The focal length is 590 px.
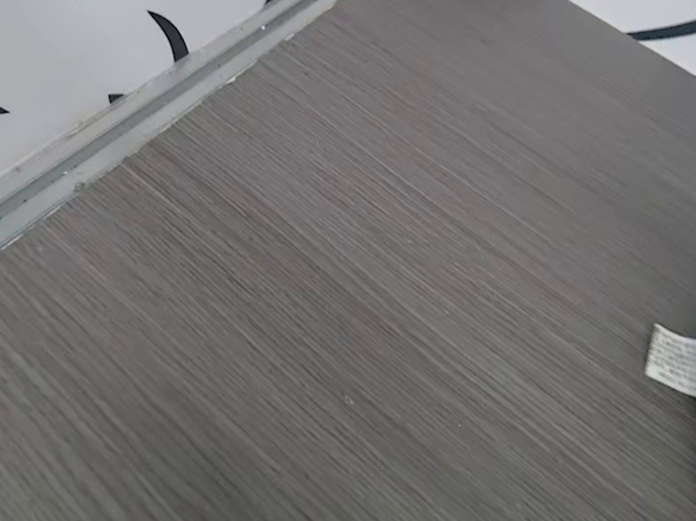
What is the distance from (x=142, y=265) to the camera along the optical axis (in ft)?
0.749

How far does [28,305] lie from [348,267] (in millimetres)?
134

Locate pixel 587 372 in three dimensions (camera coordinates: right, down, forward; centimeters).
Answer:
(9.4, 4.4, 27.3)

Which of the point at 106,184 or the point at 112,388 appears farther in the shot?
the point at 106,184

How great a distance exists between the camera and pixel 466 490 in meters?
0.221

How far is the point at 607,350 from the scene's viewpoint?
0.284 meters

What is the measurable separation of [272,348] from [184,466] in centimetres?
5.6

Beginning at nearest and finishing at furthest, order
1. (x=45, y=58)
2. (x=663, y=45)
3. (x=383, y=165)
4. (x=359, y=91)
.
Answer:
(x=45, y=58) → (x=383, y=165) → (x=359, y=91) → (x=663, y=45)

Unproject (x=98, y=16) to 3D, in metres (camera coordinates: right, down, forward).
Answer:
(-0.118, -0.109, 0.260)

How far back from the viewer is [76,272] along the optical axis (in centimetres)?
21.7

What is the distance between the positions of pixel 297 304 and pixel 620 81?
11.50 inches

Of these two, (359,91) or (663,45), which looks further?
(663,45)

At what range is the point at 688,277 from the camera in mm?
337

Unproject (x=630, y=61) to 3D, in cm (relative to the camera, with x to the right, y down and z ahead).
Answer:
(18.2, -12.6, 44.9)

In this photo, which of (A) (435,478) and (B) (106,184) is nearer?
(A) (435,478)

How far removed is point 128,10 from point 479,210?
0.199 m

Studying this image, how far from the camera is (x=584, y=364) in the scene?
275mm

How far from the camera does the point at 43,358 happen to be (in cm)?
19.2

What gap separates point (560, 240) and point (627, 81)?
0.537ft

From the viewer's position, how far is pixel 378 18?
0.392 m

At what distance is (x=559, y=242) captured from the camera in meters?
0.321

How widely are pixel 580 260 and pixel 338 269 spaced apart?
12.6 centimetres

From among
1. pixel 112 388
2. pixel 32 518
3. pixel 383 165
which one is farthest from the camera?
pixel 383 165
